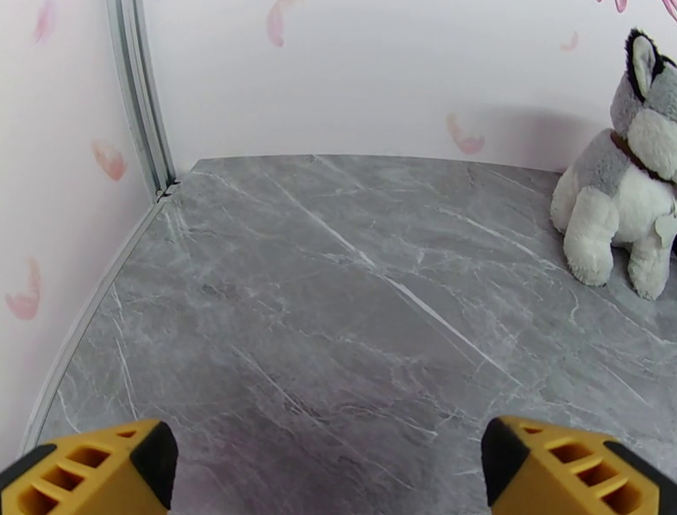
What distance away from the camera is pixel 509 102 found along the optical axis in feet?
1.238

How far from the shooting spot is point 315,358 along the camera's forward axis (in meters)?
0.228

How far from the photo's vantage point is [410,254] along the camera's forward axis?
30.2 cm

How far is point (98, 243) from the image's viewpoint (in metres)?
0.350

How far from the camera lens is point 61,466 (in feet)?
0.167

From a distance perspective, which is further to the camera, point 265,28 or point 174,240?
point 265,28

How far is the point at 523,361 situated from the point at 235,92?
0.416 m

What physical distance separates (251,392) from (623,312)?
0.311m

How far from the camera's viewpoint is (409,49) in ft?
1.163

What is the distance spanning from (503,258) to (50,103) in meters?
0.461

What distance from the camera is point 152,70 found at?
0.374 meters

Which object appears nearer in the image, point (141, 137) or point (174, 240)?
point (174, 240)

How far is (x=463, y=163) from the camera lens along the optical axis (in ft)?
1.407

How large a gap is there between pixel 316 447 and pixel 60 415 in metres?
0.189

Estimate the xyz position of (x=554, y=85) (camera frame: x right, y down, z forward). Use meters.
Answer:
(0.272, -0.216, 0.351)

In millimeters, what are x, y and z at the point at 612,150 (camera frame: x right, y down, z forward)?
(234, -92, 226)

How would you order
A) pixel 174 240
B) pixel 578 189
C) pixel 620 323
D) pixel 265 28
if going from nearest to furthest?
pixel 620 323 → pixel 578 189 → pixel 174 240 → pixel 265 28

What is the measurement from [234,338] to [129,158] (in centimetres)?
31.4

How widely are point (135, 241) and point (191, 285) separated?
0.118 meters

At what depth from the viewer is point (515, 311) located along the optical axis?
250mm

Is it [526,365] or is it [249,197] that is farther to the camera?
[249,197]

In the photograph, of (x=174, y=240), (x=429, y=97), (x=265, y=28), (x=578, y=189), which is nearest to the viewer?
(x=578, y=189)

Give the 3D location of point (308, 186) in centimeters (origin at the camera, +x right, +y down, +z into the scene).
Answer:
(-3.2, -7.6, 38.7)
